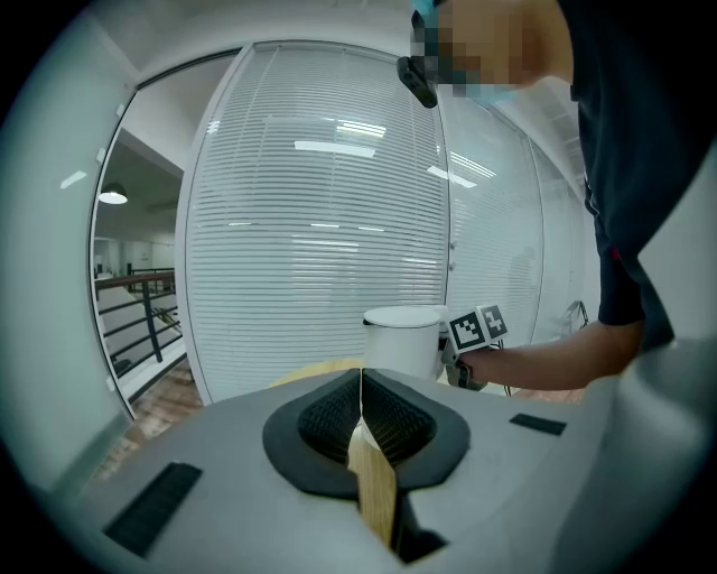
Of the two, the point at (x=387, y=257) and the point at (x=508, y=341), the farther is the point at (x=508, y=341).
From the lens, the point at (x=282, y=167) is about 53.3 cm away.
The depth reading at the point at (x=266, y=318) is 58.2 cm.
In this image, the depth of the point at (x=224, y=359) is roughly 54.9 cm.
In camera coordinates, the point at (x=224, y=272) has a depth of 52.3 cm.
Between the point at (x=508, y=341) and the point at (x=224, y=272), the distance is 167.0 cm.
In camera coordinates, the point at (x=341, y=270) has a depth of 63.6 cm.
